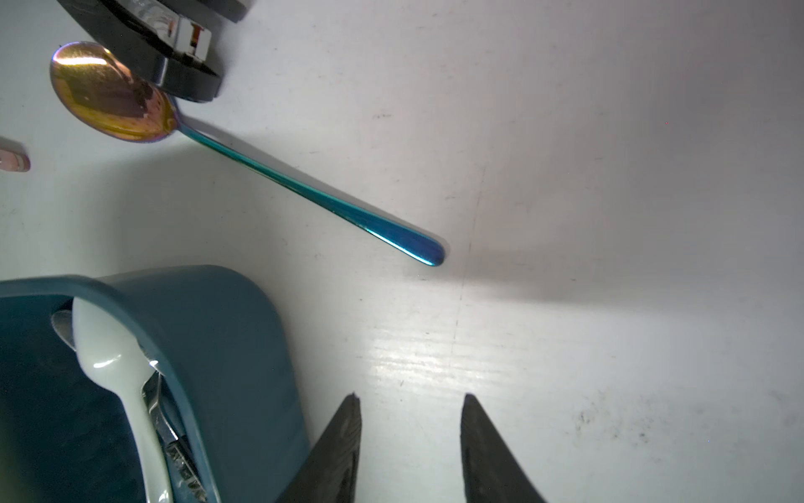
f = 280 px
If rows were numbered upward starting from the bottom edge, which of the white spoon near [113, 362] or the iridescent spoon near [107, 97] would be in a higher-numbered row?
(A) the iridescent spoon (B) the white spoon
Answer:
A
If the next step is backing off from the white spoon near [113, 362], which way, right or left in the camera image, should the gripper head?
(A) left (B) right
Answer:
B
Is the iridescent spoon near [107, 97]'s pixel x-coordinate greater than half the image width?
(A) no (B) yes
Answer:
A
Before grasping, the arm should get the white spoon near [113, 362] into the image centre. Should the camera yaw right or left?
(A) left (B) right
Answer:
A
